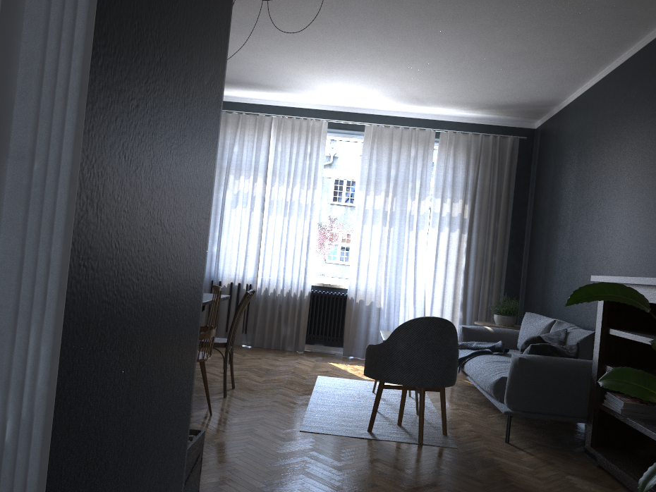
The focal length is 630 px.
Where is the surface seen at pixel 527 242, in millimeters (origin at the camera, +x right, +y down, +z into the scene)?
(2370, -46, 7395)

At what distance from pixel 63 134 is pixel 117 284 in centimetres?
46

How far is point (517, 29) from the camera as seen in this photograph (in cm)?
479

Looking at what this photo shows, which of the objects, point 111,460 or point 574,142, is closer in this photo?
point 111,460

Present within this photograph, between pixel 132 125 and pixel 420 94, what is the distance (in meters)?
5.84

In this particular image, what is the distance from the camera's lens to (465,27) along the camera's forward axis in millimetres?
4838

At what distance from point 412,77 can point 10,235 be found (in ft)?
18.9

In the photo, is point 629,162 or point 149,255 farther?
point 629,162

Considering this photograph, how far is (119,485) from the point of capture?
142cm

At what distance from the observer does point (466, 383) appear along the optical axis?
633 centimetres

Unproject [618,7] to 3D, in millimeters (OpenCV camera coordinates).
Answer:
(1967, -1618, 4243)

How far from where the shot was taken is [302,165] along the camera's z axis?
7.48m

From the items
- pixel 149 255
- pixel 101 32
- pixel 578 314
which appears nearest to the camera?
pixel 101 32

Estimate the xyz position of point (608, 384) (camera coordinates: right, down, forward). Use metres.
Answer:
(0.92, 0.46, 2.04)

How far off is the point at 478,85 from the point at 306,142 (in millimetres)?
2152

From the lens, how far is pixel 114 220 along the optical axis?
125 cm

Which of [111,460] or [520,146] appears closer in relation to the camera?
[111,460]

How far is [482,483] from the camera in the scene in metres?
3.29

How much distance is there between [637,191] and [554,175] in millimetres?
2057

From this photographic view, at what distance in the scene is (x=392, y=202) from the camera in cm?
737

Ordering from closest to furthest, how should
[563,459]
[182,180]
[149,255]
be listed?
[149,255] → [182,180] → [563,459]

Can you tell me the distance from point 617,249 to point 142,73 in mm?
4409

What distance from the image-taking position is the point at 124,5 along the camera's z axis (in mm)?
1200
